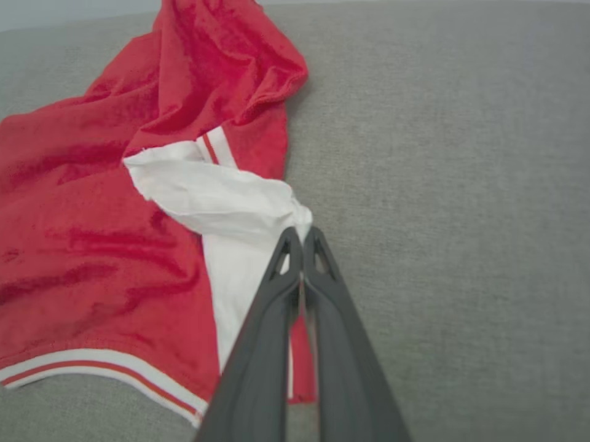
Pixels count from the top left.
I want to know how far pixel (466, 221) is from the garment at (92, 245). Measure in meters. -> roughly 0.228 m
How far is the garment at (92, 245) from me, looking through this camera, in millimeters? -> roughly 184 mm
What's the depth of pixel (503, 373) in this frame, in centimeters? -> roughly 14.3 cm
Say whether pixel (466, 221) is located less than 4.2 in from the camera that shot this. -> no
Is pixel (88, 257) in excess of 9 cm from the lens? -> yes
